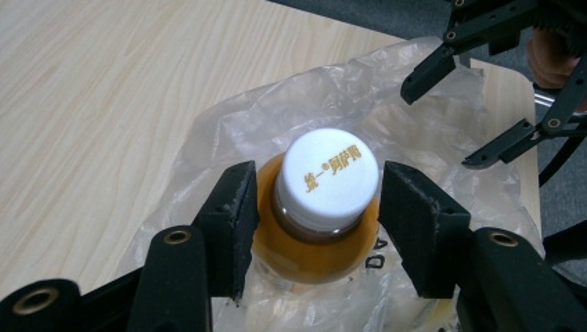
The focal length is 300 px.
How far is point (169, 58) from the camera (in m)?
0.308
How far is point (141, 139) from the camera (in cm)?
26.9
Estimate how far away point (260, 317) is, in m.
0.217
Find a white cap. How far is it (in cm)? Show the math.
Position in the image: (328, 176)
Endpoints: (311, 230), (344, 131)
Size in the image = sqrt((344 - 311)**2 + (230 - 131)**2) = 104 px
Physical size ~ 2.8 cm
Depth = focal length * physical size / size in the image = 300 * 2.8 / 104 = 8.1 cm
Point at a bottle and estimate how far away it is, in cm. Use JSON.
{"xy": [314, 238], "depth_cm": 8.8}
